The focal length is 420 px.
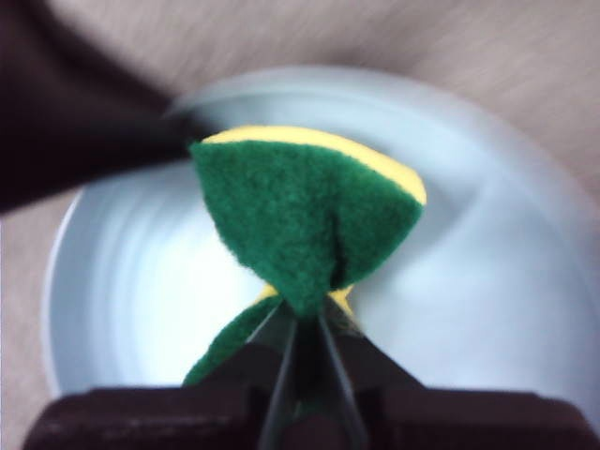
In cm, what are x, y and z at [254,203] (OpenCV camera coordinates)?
(-1.6, -0.6, 12.8)

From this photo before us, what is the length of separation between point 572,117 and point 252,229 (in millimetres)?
233

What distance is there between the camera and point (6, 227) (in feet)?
0.967

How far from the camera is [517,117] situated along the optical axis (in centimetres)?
26.4

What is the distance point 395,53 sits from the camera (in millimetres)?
278

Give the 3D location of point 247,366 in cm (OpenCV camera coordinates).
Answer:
(-1.2, 2.9, 8.7)

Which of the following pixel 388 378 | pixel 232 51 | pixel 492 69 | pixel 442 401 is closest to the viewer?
pixel 442 401

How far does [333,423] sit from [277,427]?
14 millimetres

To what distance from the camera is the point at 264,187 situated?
0.127 metres

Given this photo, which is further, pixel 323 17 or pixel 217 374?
pixel 323 17

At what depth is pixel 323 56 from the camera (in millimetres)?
282

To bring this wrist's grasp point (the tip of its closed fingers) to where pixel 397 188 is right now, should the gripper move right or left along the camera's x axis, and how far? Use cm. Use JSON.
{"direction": "right", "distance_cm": 2.8}

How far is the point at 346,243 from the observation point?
130 mm

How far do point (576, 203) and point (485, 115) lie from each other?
2.91 inches

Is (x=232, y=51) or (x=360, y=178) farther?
(x=232, y=51)

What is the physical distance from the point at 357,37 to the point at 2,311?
0.973ft

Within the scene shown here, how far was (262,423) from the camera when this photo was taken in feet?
0.230

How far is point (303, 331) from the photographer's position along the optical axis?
11.7 centimetres

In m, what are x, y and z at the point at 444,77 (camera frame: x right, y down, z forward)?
(0.088, -0.094, 0.273)

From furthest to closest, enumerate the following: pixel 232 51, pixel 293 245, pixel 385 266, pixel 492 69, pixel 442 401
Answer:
pixel 232 51 > pixel 492 69 > pixel 385 266 > pixel 293 245 > pixel 442 401

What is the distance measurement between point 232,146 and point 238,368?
0.235 feet

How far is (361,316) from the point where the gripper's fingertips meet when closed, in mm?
114

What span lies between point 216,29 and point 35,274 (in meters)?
0.208

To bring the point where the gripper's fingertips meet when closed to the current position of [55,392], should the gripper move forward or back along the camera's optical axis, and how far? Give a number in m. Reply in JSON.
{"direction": "forward", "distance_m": 0.108}

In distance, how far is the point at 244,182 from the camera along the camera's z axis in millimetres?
129

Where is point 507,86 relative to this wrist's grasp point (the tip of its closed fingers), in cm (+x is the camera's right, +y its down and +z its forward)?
(12.7, -11.3, 13.5)

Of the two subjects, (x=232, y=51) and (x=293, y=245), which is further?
(x=232, y=51)
